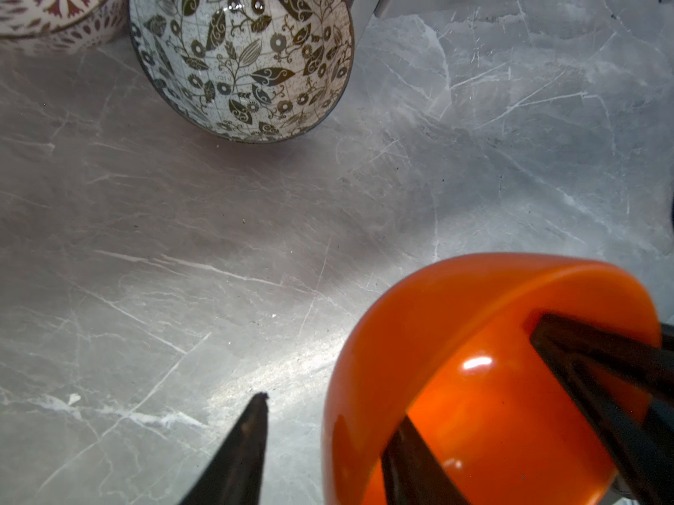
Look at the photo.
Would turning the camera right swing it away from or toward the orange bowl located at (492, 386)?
toward
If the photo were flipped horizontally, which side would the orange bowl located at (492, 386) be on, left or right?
left
